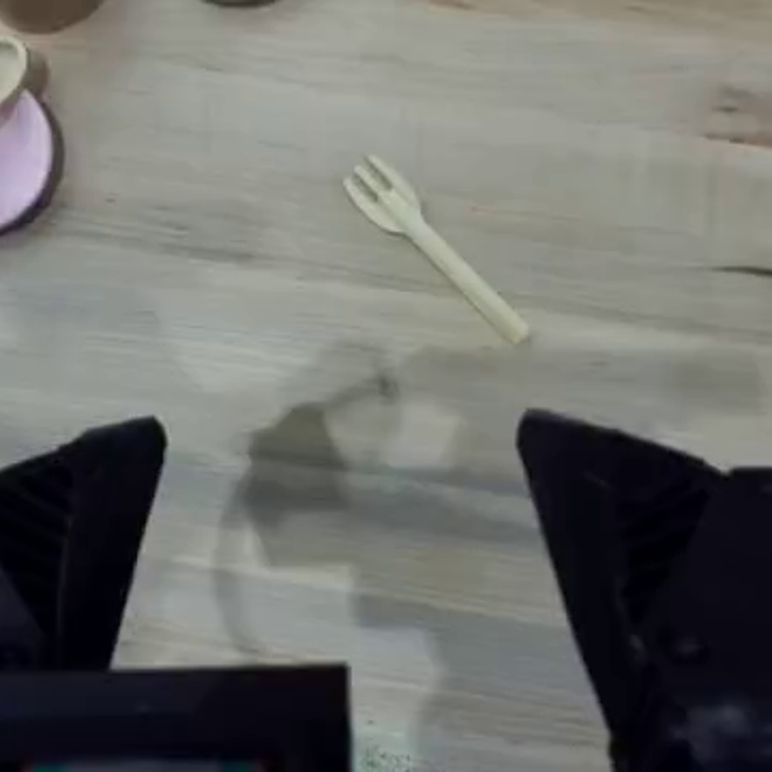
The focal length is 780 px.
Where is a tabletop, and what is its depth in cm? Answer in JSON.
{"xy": [755, 194], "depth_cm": 36.5}
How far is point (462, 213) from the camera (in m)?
0.370
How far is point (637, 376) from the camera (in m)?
0.366
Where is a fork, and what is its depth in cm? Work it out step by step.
Pixel: (438, 245)
Endpoints: (354, 166), (527, 339)
Apparent size = √((527 − 354)² + (339 − 166)²) = 245 px
Actual size ≈ 11.4 cm
Depth = focal length × actual size / apparent size = 780 × 11.4 / 245 = 36.3 cm
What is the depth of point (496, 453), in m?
0.368
